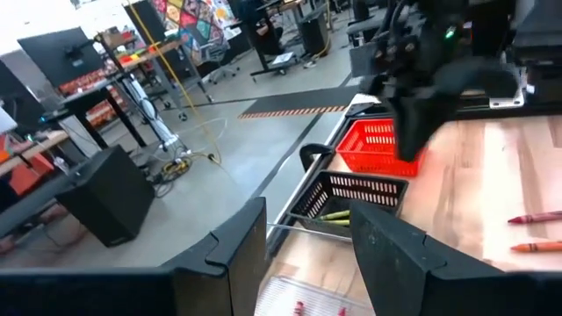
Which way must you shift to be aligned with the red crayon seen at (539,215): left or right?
The answer is right.
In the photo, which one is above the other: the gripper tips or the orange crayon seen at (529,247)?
In the photo, the gripper tips are above the orange crayon seen at (529,247).
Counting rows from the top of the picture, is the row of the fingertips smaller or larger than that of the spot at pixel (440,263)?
The row number is smaller for the fingertips.
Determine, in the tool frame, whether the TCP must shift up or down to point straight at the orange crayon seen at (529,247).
It's down in the gripper's frame.
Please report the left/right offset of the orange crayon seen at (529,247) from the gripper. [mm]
Best guess: 274 mm right.
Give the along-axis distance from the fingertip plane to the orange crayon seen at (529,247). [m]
0.176 m more.
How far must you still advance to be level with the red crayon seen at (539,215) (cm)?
21.1 cm more.
